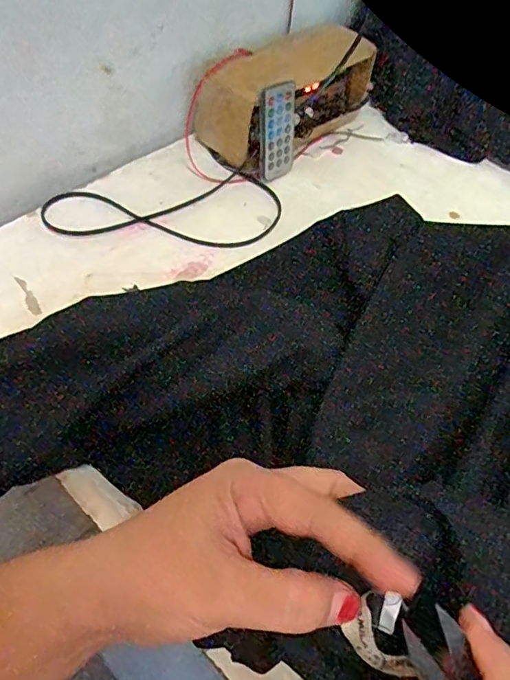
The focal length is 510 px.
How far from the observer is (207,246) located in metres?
0.449

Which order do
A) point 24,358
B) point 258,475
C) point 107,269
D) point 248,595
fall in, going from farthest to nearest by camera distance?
point 107,269 → point 24,358 → point 258,475 → point 248,595

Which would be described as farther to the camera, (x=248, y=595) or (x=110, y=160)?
(x=110, y=160)

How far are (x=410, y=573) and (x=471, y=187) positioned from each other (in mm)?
436

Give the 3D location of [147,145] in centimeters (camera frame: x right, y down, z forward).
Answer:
(-10.8, -19.5, 51.6)

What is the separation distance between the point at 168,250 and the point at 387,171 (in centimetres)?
24.3

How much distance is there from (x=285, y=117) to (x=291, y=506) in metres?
0.383

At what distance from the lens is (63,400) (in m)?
0.341

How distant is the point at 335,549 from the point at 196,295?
9.11 inches

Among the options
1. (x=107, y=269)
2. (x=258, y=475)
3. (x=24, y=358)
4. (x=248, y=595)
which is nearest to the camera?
(x=248, y=595)

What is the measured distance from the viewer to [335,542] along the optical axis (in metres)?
0.194

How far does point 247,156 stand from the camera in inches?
19.10

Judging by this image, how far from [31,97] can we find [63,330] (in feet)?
0.660

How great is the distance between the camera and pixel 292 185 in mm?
502

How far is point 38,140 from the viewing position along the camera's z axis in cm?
43.2

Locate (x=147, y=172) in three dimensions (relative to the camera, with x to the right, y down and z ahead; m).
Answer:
(-0.102, -0.159, 0.488)

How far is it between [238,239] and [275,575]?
324mm

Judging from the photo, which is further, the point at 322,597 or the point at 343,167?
the point at 343,167

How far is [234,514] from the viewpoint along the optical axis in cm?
20.4

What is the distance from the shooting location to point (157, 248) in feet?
1.432

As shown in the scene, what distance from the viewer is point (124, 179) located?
479 millimetres

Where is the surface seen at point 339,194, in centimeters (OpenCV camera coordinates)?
(8.3, -14.1, 49.9)

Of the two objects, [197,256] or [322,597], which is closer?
[322,597]
